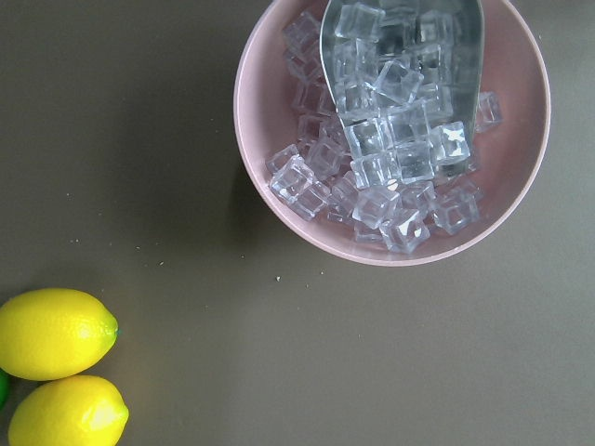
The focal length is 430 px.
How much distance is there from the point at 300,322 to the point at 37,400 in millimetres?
202

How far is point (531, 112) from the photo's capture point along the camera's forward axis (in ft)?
0.921

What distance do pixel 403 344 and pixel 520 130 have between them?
0.625 feet

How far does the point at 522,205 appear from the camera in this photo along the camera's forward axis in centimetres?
36.4

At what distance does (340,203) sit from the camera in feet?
1.002

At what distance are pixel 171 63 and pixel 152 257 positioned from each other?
6.44 inches

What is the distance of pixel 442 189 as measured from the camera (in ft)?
0.976

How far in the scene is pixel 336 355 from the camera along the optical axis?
362 mm

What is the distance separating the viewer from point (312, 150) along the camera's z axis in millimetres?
314

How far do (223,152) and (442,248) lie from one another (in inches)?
7.59

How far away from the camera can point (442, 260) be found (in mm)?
363

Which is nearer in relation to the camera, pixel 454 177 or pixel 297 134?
pixel 454 177

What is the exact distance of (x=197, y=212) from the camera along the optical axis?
361 mm

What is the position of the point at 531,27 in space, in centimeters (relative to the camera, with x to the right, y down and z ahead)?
(19.8, -16.5, 36.4)

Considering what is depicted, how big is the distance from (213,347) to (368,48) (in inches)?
10.26

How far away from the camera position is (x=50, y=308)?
1.007 feet

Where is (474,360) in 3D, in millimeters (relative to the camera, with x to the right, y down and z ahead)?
(149, 117, 363)

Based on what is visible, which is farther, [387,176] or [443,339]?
[443,339]

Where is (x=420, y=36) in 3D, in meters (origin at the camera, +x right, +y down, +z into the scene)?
(0.078, -0.119, 0.275)

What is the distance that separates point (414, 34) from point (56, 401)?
1.155 ft

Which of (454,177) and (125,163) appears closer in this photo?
(454,177)
